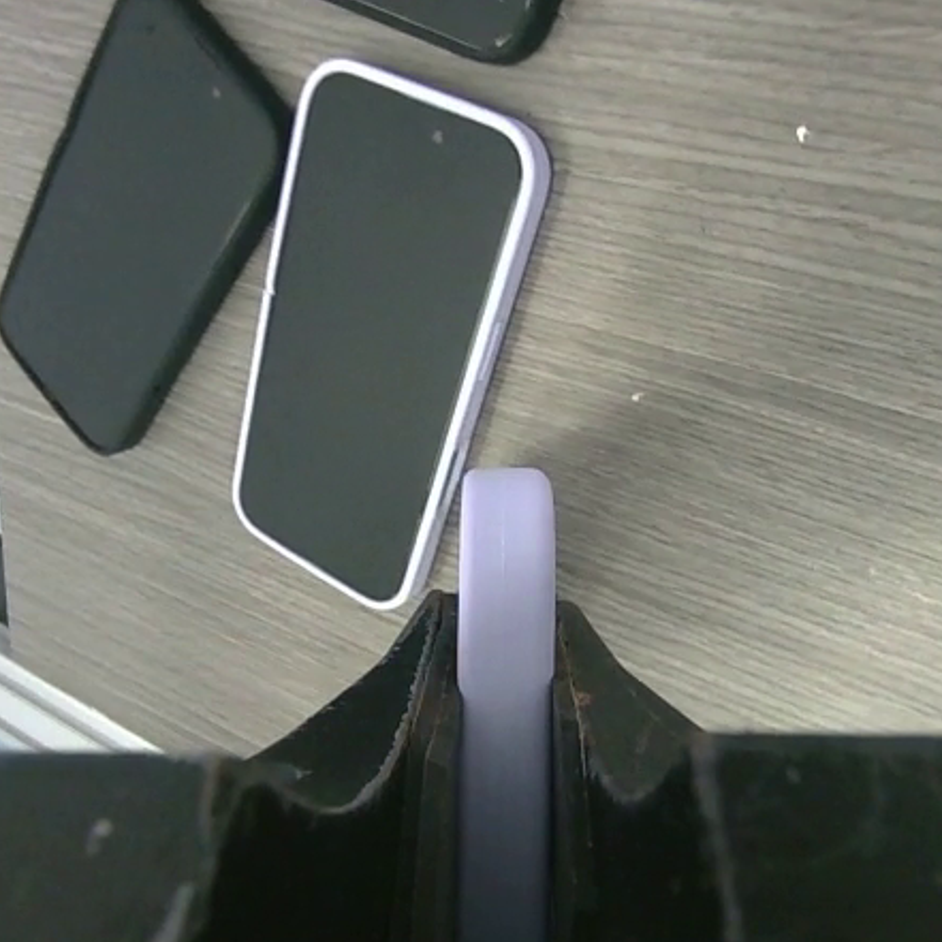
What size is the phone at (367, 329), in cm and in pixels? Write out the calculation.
Real size ≈ 14.9 cm
Edge pixels: (296, 561), (440, 93)
Apparent size = √((440 - 296)² + (561 - 93)²) = 490 px
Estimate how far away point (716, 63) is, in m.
0.190
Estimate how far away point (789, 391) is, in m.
0.205
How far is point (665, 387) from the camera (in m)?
0.218
